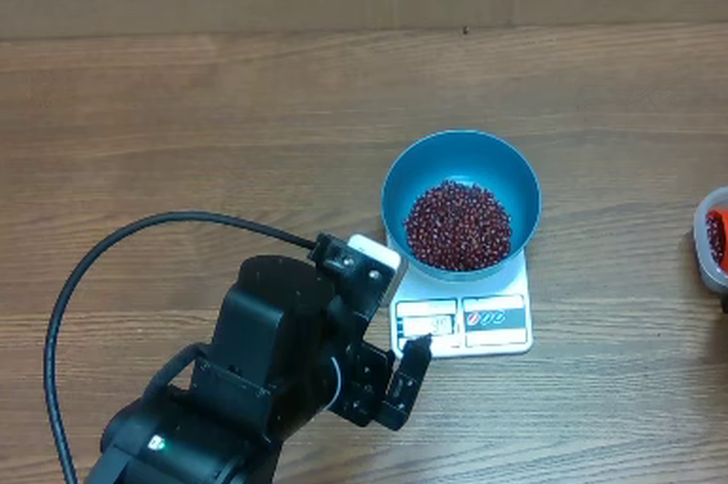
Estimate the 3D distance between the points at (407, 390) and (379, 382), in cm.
2.7
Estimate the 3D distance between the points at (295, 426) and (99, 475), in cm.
13.3
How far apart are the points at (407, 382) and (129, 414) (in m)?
0.212
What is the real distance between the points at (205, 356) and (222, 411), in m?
0.035
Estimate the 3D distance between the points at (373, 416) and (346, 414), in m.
0.020
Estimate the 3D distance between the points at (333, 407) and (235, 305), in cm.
17.2
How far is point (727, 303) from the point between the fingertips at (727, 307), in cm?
0.9
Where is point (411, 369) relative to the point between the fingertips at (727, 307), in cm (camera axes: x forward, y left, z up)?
-26.6, 31.9, -5.1
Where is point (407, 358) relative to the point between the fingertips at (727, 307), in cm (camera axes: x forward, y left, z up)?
-26.8, 32.2, -4.3
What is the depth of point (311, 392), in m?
0.565
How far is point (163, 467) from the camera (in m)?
0.460
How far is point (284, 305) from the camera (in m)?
0.478
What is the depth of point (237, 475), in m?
0.474
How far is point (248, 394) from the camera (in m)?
0.498
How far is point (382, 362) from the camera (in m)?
0.603
